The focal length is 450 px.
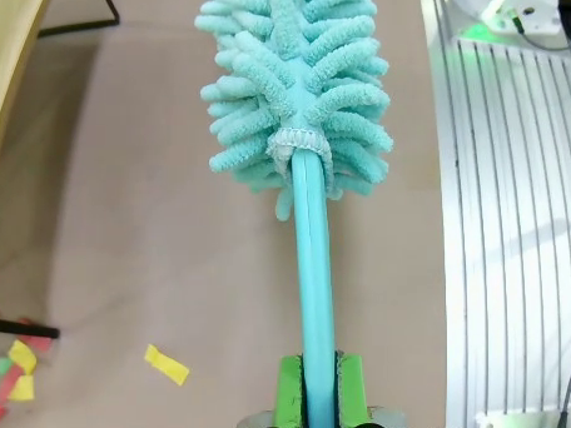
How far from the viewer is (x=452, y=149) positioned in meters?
0.637

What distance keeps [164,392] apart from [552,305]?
20.49 inches

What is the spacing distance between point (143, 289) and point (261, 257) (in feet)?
0.404

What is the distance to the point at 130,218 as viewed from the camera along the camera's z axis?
459mm

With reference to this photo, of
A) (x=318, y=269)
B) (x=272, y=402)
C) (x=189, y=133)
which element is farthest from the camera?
(x=189, y=133)

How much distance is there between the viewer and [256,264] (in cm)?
44.2

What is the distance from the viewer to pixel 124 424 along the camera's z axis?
15.48 inches

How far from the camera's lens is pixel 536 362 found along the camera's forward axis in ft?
1.745

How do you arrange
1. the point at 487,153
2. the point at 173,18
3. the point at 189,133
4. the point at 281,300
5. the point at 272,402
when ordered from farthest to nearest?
the point at 487,153 > the point at 173,18 > the point at 189,133 > the point at 281,300 > the point at 272,402

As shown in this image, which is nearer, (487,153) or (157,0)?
(157,0)

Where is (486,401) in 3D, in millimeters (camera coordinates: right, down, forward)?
(264, 241, 519)

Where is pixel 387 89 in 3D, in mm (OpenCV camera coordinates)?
(117, -145, 504)

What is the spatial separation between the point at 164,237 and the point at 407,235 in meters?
0.247

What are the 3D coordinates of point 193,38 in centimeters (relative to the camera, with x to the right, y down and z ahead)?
(-11.4, -22.0, 53.0)

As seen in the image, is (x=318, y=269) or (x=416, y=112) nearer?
(x=318, y=269)

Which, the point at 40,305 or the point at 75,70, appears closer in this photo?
the point at 40,305

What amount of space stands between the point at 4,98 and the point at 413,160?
1.327 feet

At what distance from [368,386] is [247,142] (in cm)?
32.5

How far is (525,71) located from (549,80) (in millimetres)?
48

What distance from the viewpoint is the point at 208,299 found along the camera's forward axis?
1.416 ft

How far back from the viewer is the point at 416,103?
0.499 meters

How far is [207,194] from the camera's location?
1.526ft

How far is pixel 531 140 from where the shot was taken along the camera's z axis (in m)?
0.640
